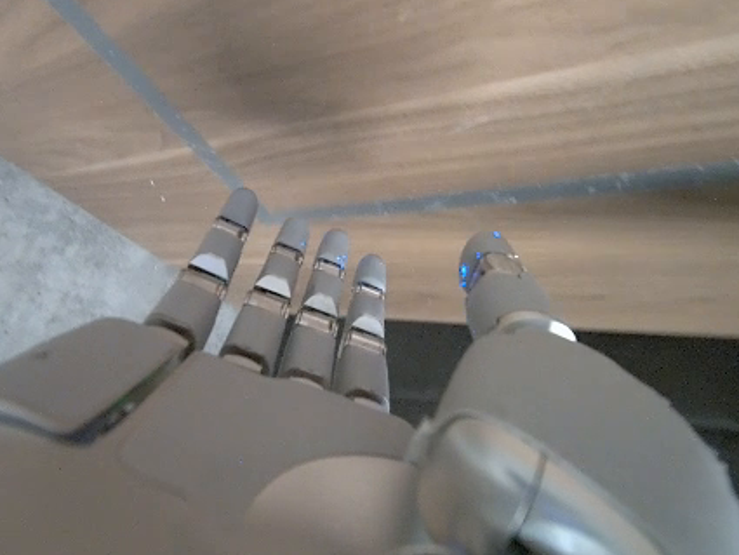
Q: Report the depth value at the spot at [712, 418]. In cm, please. No need to be exact.
A: 42 cm.
Q: Looking at this photo, what's the depth of the spot at [550, 106] in cm? No need to be exact.
A: 22 cm.
Q: depth check: the spot at [186, 21] vs the spot at [96, 93], which is farther
A: The spot at [96, 93].
Q: Find the distance between the spot at [677, 80] and the camera. In cm, please. No need to be exact.
A: 20 cm.
Q: Looking at this photo, what's the depth of the spot at [651, 256] in cm? No need to be exact.
A: 32 cm.
Q: is the camera less than 10 cm away from the spot at [326, 199]
A: No.
